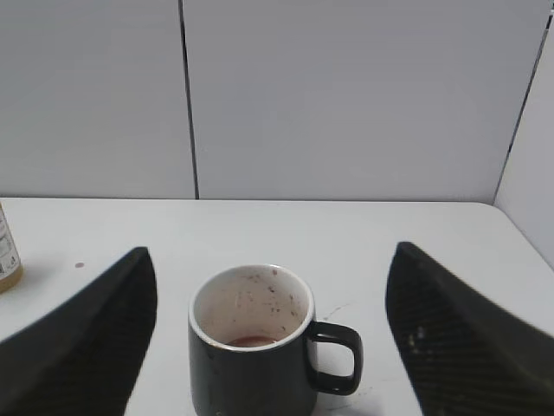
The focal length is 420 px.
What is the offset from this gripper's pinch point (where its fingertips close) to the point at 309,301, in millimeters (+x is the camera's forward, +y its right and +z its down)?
(151, 21, 44)

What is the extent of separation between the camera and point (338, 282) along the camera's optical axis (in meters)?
0.42

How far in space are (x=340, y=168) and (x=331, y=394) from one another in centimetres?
30.7

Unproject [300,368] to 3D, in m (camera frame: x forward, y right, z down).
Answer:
(0.262, 0.013, 0.108)

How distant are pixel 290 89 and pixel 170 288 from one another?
254mm

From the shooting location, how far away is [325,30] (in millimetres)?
458

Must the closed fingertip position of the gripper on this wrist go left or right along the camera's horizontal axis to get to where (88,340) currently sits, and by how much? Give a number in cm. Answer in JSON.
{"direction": "left", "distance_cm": 3.4}

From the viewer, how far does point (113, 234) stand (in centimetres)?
49.1

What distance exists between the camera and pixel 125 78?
0.48 meters

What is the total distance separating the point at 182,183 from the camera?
0.55 m

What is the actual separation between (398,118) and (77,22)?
37.2 centimetres

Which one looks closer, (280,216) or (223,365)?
(223,365)

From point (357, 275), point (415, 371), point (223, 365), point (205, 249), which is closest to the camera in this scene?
point (415, 371)

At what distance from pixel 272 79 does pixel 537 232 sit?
0.34m

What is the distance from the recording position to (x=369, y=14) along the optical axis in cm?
45.1

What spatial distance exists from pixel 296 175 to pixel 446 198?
0.656 feet

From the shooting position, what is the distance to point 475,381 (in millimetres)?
77

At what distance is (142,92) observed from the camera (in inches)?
19.38

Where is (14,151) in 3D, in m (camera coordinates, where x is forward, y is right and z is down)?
(0.531, -0.328, -0.050)

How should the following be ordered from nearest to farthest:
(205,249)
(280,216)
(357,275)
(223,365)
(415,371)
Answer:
(415,371), (223,365), (357,275), (205,249), (280,216)

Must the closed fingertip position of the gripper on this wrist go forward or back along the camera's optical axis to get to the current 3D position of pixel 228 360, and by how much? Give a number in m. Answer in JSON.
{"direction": "forward", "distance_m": 0.121}

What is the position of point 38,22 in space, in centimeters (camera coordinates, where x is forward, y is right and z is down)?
(45.6, -25.6, -18.0)

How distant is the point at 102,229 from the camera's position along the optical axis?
50.0 centimetres

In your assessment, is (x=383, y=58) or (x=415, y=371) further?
(x=383, y=58)

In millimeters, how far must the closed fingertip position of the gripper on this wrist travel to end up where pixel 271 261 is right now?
330

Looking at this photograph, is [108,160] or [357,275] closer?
[357,275]

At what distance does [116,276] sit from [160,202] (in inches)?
18.48
